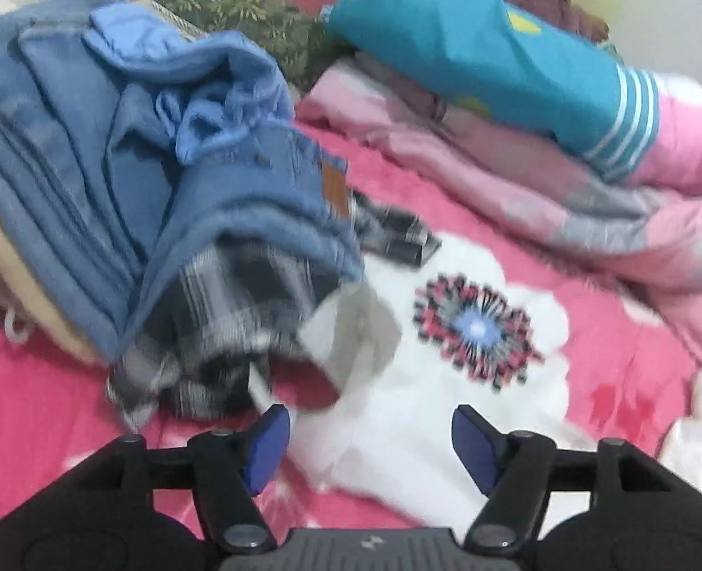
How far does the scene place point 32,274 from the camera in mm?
167

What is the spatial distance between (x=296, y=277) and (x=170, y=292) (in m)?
0.067

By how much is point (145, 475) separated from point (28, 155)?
179 millimetres

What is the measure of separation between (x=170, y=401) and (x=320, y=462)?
3.60 inches

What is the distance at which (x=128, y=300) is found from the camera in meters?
0.206

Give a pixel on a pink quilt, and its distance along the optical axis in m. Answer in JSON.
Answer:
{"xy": [647, 200], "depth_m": 0.466}

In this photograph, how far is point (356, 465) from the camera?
23.3 centimetres

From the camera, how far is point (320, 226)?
250 millimetres

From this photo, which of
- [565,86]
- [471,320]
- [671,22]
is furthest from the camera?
[671,22]

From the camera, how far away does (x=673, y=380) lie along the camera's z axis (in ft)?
1.426

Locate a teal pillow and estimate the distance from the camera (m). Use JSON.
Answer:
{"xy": [479, 54], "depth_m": 0.430}

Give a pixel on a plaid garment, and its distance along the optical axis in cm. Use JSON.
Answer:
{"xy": [232, 313], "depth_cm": 18.1}

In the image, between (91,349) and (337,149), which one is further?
(337,149)

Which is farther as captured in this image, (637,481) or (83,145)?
(83,145)

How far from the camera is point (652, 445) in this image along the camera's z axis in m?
0.338

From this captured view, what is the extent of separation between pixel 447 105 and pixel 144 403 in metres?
0.491

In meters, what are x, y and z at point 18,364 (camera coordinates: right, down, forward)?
(-0.196, 0.041, 0.187)

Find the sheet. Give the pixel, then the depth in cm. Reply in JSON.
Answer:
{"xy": [30, 409], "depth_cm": 17.4}

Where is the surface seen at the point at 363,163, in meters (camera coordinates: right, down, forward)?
(0.014, -0.141, 0.473)

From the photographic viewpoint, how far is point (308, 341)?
0.220 meters

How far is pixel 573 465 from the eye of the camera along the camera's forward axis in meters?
0.081
